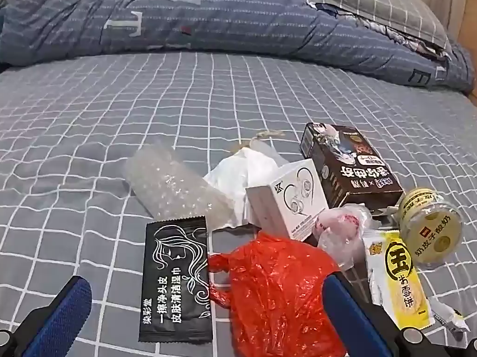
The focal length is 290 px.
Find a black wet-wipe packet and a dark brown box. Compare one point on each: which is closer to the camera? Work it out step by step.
Black wet-wipe packet: pixel (175, 301), depth ≈ 22.9 cm
Dark brown box: pixel (353, 174), depth ≈ 31.7 cm
Compare the depths: 22.9 < 31.7
Closer: black wet-wipe packet
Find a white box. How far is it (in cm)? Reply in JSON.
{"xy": [286, 205], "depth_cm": 26.8}
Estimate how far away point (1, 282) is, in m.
0.231
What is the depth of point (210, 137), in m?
0.447
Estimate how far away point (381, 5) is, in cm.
73.5
